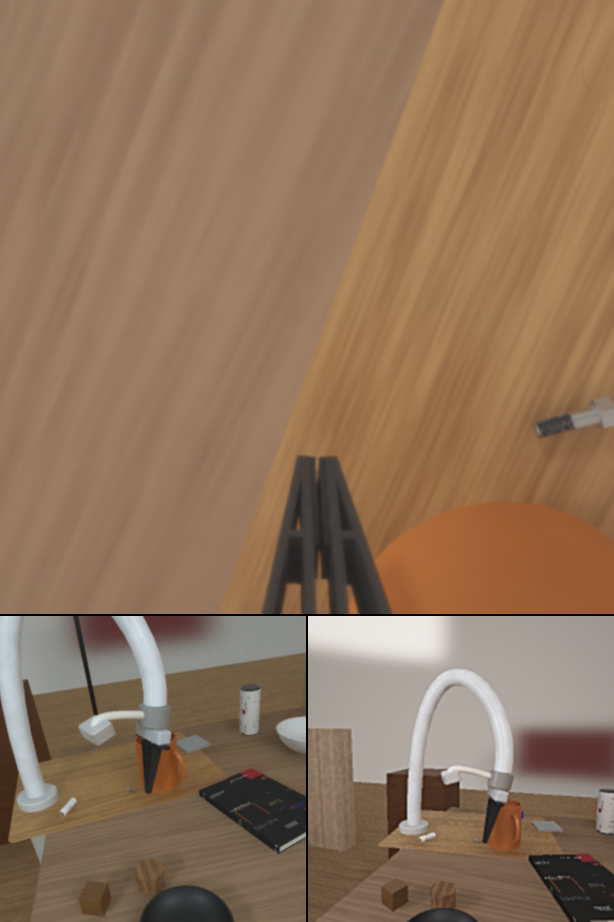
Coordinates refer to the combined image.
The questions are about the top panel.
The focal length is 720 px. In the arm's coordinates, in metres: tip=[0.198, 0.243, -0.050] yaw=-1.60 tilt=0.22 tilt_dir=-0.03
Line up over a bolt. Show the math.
Bolt: pixel (580, 418)
Where the gripper would land: (311, 421)
Offset right in the picture ≈ 0.072 m
Offset up in the picture ≈ 0.005 m
Picture right, in the arm's axes = (cos(yaw), sin(yaw)) = (cos(-1.60), sin(-1.60)) = (-0.029, -1.000)
Picture up, in the arm's axes = (-sin(yaw), cos(yaw)) = (1.000, -0.029)
Move = offset right × picture right + offset up × picture up = 0.072 × (-0.029, -1.000) + 0.005 × (1.000, -0.029) = (0.003, -0.072) m
Target = tip + move = (0.198, 0.243) + (0.003, -0.072) = (0.201, 0.171) m
Distance to move = √(0.003² + (-0.072)²) = 0.072 m
Already lined up (within 0.02 m)? 0.072 ≥ 0.02, so no
